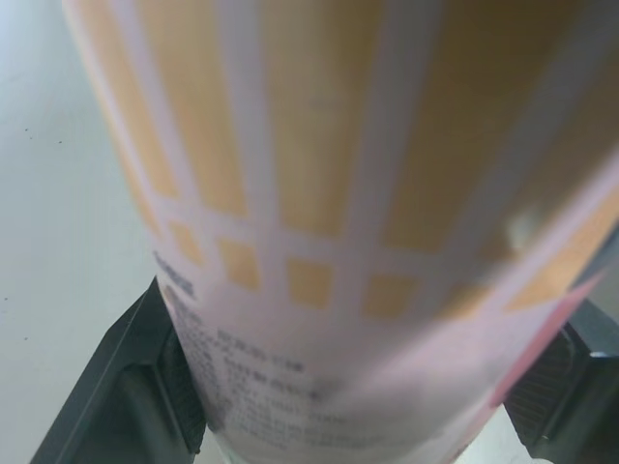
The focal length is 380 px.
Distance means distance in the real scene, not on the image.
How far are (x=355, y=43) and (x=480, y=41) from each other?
1.1 centimetres

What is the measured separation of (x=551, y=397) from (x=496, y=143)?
0.158 ft

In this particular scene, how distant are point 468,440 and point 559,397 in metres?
0.02

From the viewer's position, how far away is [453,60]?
36mm

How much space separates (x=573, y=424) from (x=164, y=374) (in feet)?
0.22

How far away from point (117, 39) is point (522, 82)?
0.144 feet

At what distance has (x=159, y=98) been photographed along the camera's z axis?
0.144 feet

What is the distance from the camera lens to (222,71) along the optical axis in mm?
39

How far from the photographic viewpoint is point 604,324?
0.06 meters

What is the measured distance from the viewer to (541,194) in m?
0.04

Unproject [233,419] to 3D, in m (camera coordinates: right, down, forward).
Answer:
(-0.014, 0.032, 0.062)

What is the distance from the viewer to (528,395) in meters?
0.07

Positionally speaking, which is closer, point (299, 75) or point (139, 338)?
point (299, 75)

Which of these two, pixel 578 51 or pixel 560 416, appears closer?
pixel 578 51

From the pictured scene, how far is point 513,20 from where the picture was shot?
0.113ft

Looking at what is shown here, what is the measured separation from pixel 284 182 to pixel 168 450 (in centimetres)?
5.3

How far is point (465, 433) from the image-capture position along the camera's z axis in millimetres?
67

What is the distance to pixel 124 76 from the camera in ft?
0.15

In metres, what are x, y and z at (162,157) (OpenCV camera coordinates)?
(-0.019, -0.009, 0.048)

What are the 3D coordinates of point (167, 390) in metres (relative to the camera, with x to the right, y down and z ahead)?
(-0.024, 0.027, 0.061)

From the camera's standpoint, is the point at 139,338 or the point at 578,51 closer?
the point at 578,51
